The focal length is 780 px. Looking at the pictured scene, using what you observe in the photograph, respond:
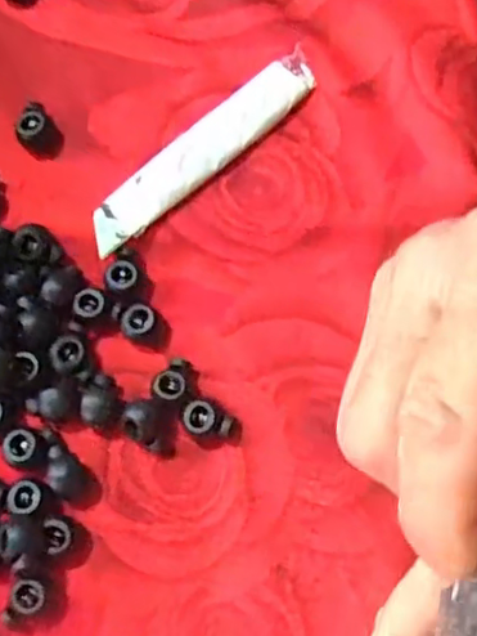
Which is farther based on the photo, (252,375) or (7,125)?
(7,125)

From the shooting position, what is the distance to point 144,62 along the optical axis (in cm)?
33.4

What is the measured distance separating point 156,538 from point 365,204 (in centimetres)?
14.8

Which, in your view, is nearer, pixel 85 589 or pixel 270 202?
pixel 85 589

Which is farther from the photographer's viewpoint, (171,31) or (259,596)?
(171,31)

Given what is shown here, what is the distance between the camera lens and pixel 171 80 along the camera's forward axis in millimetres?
329

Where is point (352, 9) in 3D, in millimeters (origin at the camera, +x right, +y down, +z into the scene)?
(49, -131, 334)

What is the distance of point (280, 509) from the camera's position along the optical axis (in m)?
0.28

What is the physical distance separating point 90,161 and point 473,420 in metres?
0.21

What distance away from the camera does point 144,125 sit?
324 millimetres

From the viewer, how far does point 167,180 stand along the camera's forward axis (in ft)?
1.00

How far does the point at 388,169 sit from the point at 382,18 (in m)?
0.07

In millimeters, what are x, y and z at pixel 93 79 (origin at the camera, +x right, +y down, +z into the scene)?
(-61, -100, 333)

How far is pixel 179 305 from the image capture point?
30.0 cm

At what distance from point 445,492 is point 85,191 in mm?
207

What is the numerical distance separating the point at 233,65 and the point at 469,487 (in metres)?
0.23

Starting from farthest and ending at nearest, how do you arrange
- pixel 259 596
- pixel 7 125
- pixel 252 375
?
pixel 7 125, pixel 252 375, pixel 259 596

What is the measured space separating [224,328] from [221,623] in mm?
106

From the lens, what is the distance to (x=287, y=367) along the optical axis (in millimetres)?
289

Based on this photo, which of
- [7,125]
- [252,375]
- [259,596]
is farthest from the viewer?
[7,125]

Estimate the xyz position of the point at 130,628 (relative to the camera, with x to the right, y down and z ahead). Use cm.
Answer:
(-3.7, 10.7, 26.6)

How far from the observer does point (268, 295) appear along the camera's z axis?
0.980 ft

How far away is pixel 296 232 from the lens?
303mm
